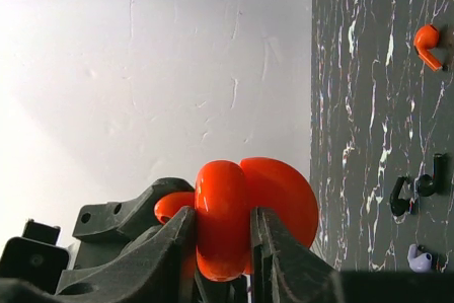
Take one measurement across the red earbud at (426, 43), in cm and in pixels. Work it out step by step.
Physical size ≈ 2.6 cm
Opposite edges: (425, 26), (428, 65)
Size in pixels = √((428 − 425)² + (65 − 26)²) = 39 px
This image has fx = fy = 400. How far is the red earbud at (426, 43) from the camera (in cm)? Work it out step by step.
Distance from the camera = focal length × physical size / size in pixels = 400 × 2.6 / 39 = 26.7 cm
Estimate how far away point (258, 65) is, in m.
0.742
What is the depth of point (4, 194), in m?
0.818
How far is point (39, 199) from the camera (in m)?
0.822
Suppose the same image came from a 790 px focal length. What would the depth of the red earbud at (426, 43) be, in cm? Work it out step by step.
Distance from the camera = focal length × physical size / size in pixels = 790 × 2.6 / 39 = 52.7 cm
